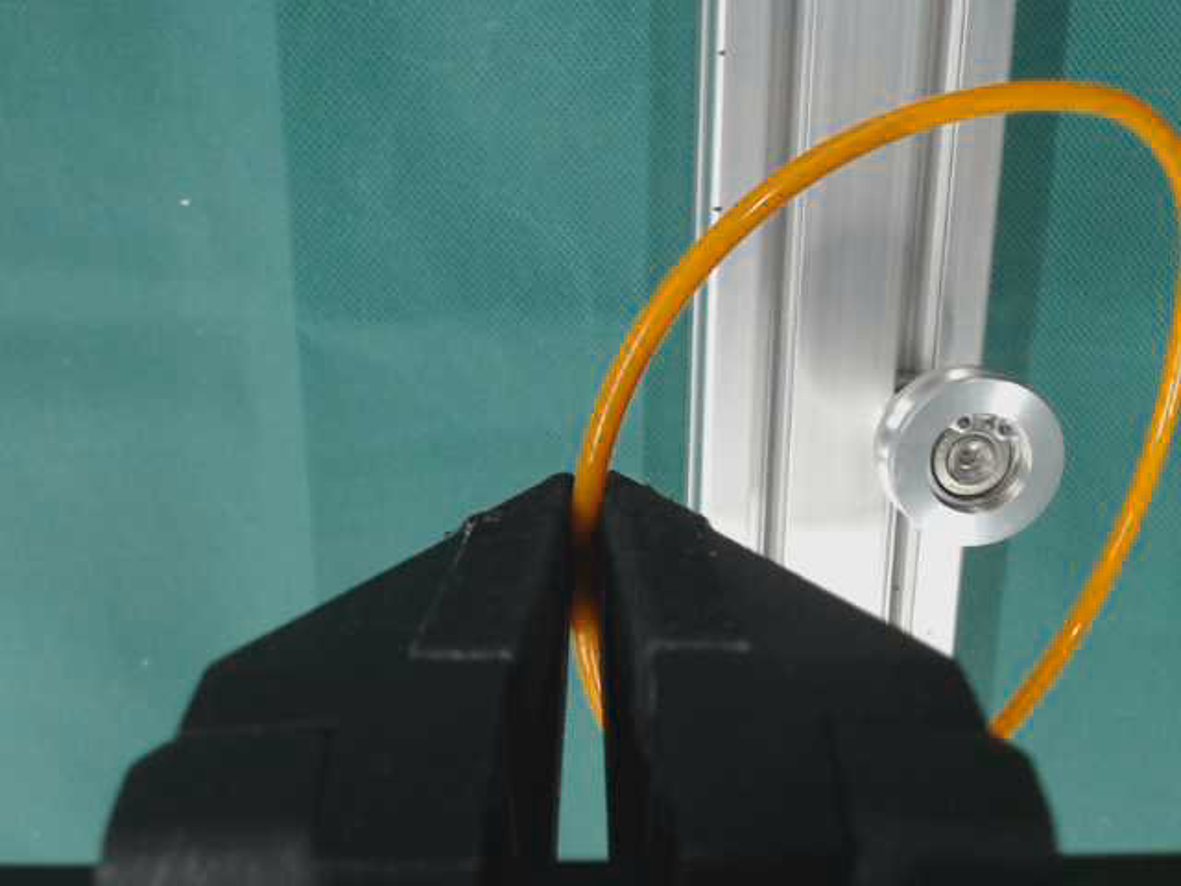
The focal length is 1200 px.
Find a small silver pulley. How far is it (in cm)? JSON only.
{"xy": [969, 451], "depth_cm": 22.5}
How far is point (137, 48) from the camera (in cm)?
25.6
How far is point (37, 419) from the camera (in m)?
0.280
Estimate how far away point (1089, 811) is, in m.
0.332
